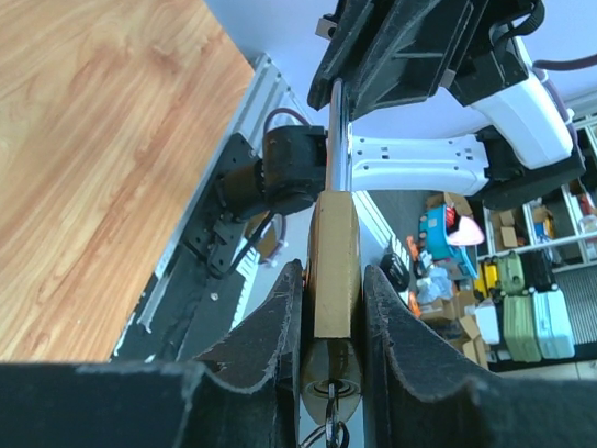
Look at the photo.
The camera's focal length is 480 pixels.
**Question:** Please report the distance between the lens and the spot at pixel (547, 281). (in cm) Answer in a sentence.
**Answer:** In camera coordinates, the spot at pixel (547, 281) has a depth of 395.3 centimetres.

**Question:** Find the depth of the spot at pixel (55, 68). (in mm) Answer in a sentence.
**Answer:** Relative to the camera, the spot at pixel (55, 68) sits at a depth of 446 millimetres.

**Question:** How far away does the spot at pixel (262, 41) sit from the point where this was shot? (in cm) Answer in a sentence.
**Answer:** The estimated depth of the spot at pixel (262, 41) from the camera is 78.0 centimetres.

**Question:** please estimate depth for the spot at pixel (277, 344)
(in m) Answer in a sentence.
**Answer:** Along the camera's viewing axis, the spot at pixel (277, 344) is 0.085 metres out.

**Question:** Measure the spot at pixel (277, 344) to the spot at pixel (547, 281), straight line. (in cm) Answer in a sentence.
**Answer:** Taking depth into account, the spot at pixel (277, 344) and the spot at pixel (547, 281) are 446.0 centimetres apart.

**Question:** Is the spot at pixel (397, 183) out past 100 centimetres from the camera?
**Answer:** no

